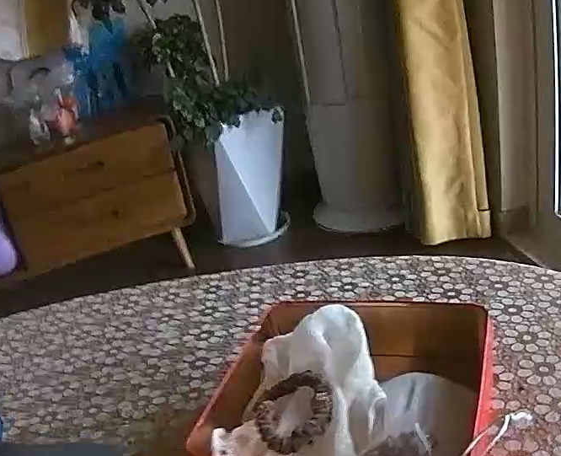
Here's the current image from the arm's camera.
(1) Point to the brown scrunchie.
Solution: (293, 413)
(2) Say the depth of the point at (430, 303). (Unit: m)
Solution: Approximately 0.47 m.
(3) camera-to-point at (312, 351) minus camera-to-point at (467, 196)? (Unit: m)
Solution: Approximately -1.17 m.
